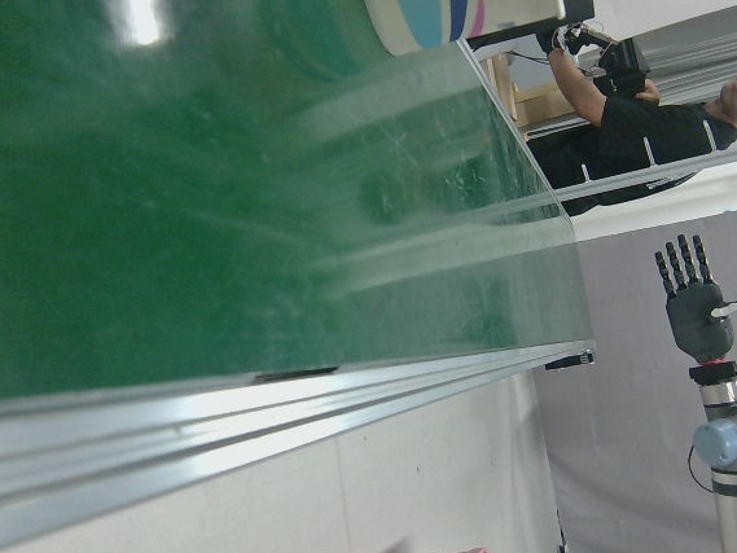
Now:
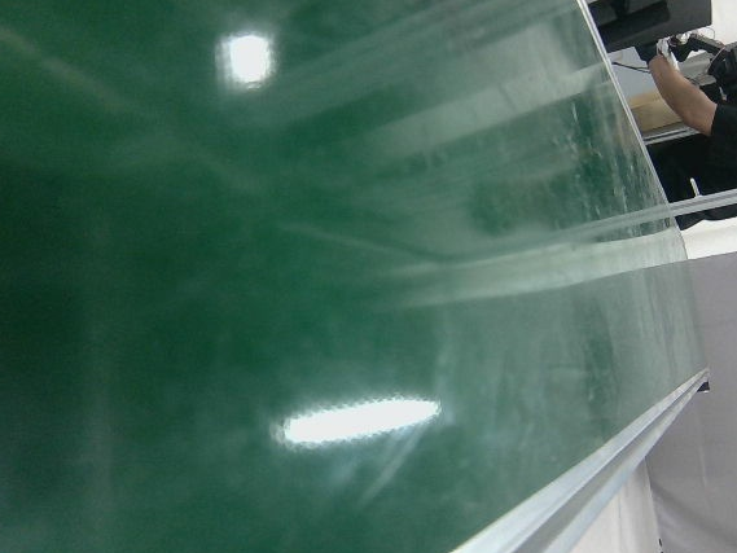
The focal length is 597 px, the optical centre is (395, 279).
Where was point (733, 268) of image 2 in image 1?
[619, 249]
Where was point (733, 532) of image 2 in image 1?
[621, 495]
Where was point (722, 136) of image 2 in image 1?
[610, 126]
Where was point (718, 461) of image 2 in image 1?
[607, 429]
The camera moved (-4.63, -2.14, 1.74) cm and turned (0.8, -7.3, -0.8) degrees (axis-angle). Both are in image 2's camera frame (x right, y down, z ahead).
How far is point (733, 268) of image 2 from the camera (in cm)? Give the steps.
In image 1: (619, 249)
Lens distortion: small
Corrected for the turn = (619, 249) rotated by (-0.8, 7.3, 0.8) degrees = (711, 260)
Shift in x = 711 - 733 = -22 px
Pixels from centre = 711 - 395 = 316 px
Depth = (focal length × move right - pixels from centre × move ahead) / shift = (597 × (-4.63) - 316 × 1.74) / (-22) = (-2764.11 - 549.84) / (-22) = -3313.95 / (-22) = 150.6 cm
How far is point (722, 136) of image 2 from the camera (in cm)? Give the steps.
In image 1: (610, 126)
Lens distortion: small
Corrected for the turn = (610, 126) rotated by (-0.8, 7.3, 0.8) degrees = (702, 130)
Shift in x = 702 - 722 = -20 px
Pixels from centre = 702 - 395 = 307 px
Depth = (focal length × move right - pixels from centre × move ahead) / shift = (597 × (-4.63) - 307 × 1.74) / (-20) = (-2764.11 - 534.18) / (-20) = -3298.29 / (-20) = 164.9 cm
